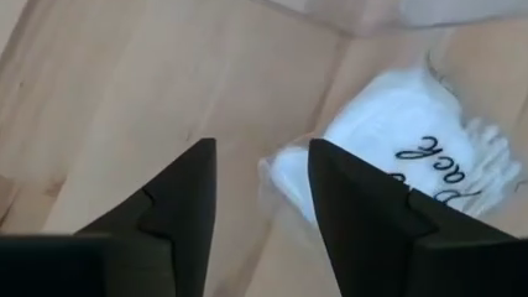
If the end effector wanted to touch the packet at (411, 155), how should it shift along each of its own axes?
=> Right 64 mm; down 25 mm; forward 47 mm
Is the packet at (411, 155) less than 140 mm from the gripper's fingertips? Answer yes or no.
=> Yes
